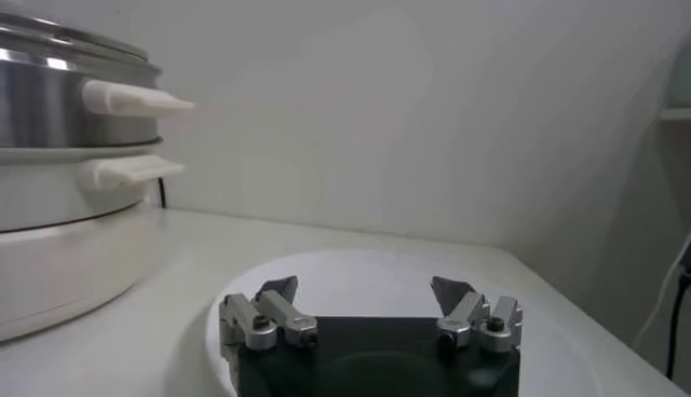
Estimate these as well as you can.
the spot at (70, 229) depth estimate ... 27.5 cm
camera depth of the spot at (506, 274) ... 54.0 cm
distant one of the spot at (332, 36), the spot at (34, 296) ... The spot at (332, 36)
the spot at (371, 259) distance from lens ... 45.0 cm
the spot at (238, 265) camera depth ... 45.3 cm
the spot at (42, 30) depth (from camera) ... 23.1 cm
